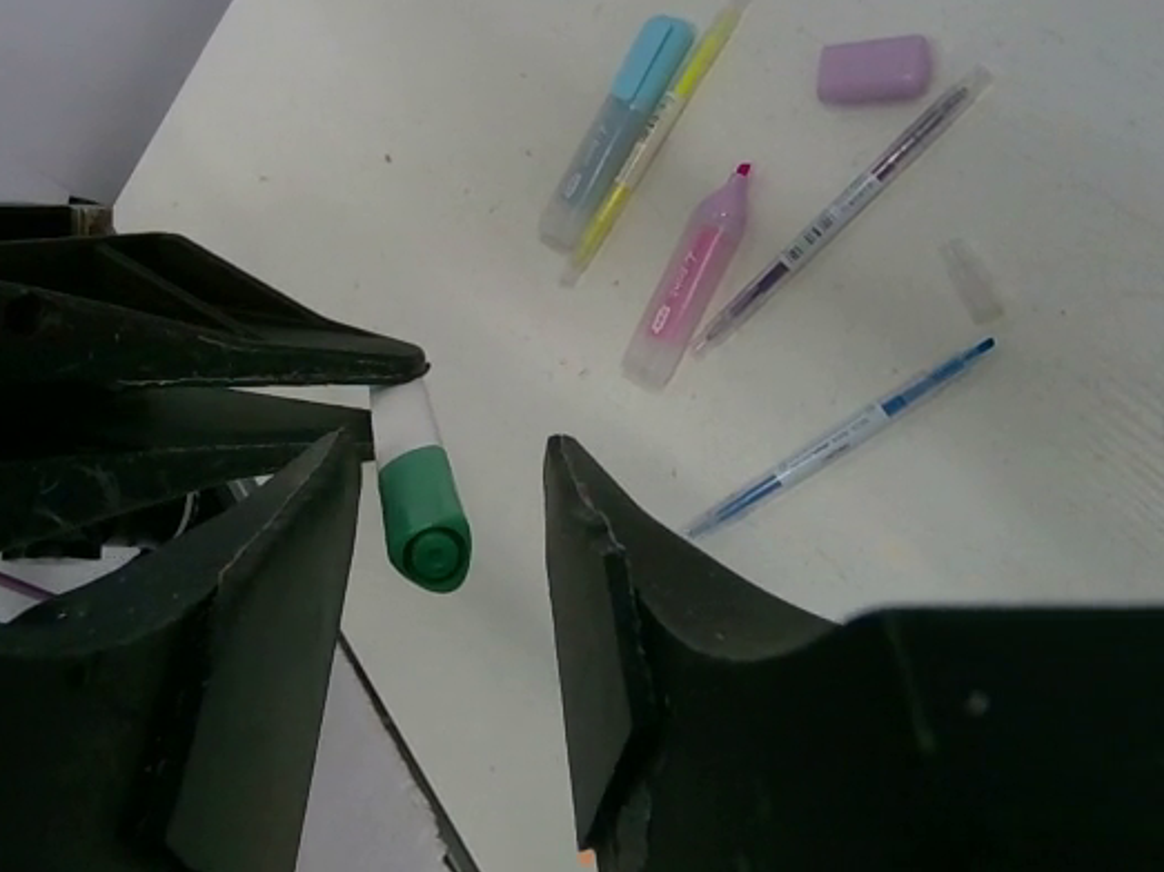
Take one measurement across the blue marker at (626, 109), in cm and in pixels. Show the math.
True span: about 12.1 cm
Edges: (554, 245), (676, 18)
Span in the image = sqrt((676 - 554)^2 + (245 - 18)^2) = 258 px
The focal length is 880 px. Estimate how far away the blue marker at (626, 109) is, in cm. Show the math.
Distance from the camera = focal length * true span / span in the image = 880 * 12.1 / 258 = 41.3 cm
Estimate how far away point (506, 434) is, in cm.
44.0
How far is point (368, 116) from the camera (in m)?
0.55
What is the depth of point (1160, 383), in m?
0.28
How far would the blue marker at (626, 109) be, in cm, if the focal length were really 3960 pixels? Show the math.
Distance from the camera = focal length * true span / span in the image = 3960 * 12.1 / 258 = 185.7 cm
